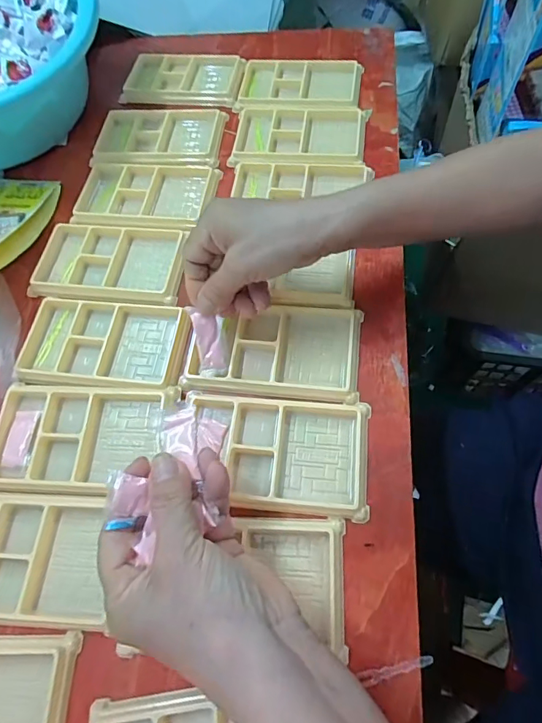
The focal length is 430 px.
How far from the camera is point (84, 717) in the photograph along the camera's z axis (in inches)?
10.89

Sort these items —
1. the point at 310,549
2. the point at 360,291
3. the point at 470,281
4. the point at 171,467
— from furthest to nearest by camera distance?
the point at 470,281, the point at 360,291, the point at 310,549, the point at 171,467

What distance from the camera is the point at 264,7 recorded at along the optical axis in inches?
22.51

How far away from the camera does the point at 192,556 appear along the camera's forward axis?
212mm

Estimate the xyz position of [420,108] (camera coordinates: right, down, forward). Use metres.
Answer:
(0.335, -0.564, 0.900)

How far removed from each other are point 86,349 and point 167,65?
37.2cm

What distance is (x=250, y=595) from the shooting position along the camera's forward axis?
208 millimetres

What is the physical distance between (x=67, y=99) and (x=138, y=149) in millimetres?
80

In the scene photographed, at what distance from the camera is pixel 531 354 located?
29.63 inches

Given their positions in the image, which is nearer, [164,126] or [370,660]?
[370,660]

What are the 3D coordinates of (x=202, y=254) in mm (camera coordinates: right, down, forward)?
(-48, -78, 308)

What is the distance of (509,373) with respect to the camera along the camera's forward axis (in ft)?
2.67

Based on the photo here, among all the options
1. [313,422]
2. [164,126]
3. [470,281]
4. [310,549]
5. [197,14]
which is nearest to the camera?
[310,549]

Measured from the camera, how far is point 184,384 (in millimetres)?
342

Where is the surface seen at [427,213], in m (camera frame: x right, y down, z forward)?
(0.109, -0.103, 0.286)

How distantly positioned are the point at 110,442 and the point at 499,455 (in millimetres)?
331

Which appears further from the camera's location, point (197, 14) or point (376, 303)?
point (197, 14)

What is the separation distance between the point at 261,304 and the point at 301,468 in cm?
12.4

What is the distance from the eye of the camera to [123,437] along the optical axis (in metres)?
0.34

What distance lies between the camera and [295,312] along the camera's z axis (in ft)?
1.18

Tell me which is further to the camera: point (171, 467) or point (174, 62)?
point (174, 62)

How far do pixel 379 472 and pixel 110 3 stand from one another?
64.9 cm

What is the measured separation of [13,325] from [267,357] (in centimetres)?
22.8
